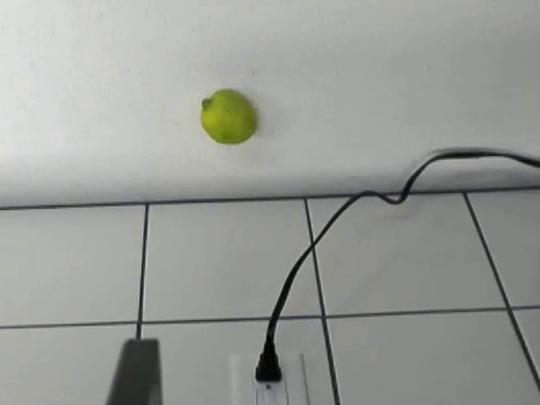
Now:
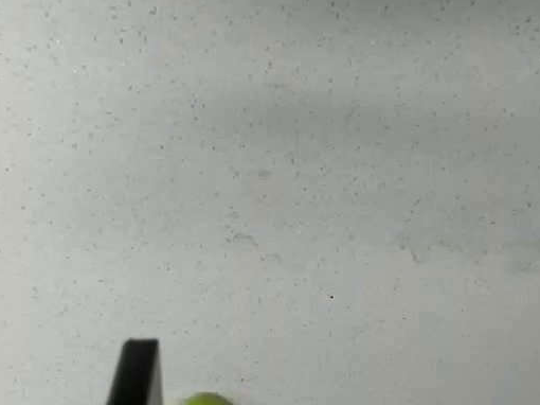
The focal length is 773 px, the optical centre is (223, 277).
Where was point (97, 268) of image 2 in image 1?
out of view
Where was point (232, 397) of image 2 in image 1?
[246, 92]
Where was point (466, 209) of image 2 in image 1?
out of view
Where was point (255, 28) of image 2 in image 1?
out of view
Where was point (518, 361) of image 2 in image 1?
[487, 35]
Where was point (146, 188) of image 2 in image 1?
out of view
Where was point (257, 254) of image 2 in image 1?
out of view
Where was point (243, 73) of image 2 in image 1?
out of view
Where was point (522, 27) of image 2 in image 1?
out of view
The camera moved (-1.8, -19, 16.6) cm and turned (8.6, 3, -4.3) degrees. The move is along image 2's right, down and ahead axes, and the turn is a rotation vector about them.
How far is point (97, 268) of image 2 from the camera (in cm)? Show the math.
Match in image 1: out of view, so can't triangulate
Estimated depth ≈ 64.5 cm
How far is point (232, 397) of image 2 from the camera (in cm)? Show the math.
Match in image 1: (246, 92)
Lens distortion: small
Corrected for the turn = (246, 92) rotated by (-8.6, -3, 4.3) degrees = (215, 212)
Shift in y = 212 - 397 = -185 px
Pixels from centre = 212 - 277 = -65 px
Depth = (focal length × move down - pixels from centre × move ahead) / shift = (773 × (-19) - (-65) × 16.6) / (-185) = (-14687 - (-1079)) / (-185) = -13608 / (-185) = 73.6 cm
